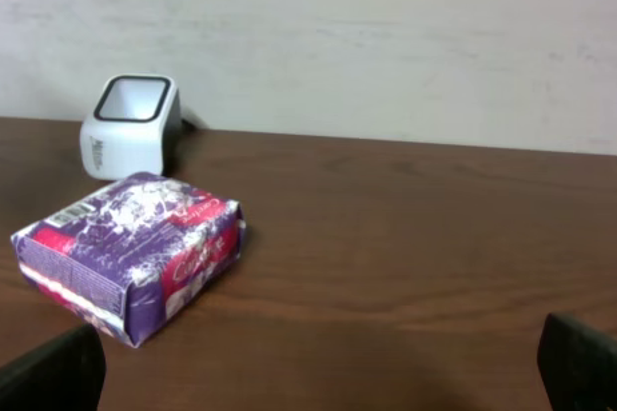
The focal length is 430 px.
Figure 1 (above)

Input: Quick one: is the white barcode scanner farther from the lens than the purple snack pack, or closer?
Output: Farther
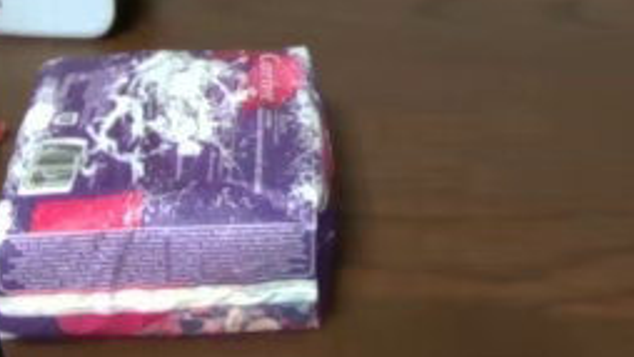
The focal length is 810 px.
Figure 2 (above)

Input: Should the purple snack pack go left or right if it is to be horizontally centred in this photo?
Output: Right
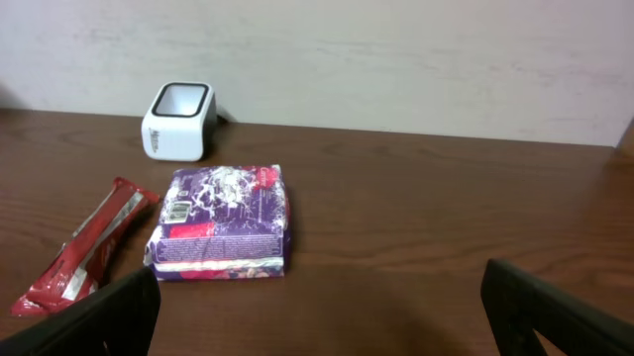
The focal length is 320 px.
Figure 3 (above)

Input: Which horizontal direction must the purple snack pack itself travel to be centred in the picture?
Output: Right
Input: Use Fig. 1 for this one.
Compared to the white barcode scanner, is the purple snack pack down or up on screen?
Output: Down
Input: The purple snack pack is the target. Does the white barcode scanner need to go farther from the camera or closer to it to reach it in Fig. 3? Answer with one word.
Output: Closer
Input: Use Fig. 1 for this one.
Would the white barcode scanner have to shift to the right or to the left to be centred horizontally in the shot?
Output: Right
